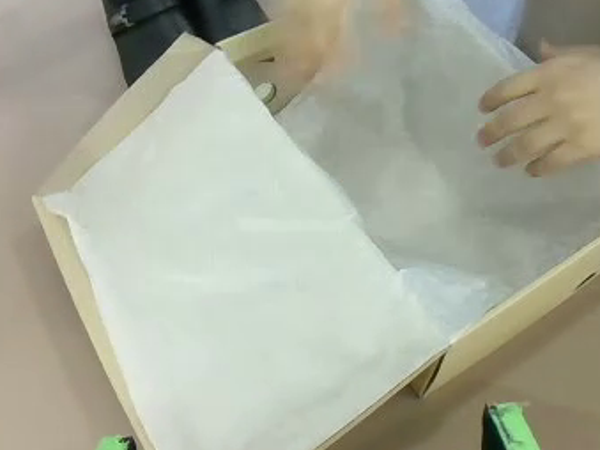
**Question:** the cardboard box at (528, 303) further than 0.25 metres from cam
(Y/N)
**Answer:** Y.

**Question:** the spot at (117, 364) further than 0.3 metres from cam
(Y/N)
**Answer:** Y.

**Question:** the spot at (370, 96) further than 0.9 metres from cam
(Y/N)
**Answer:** N.

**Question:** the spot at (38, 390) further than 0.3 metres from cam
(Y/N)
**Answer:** Y.

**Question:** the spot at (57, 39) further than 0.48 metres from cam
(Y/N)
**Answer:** Y.

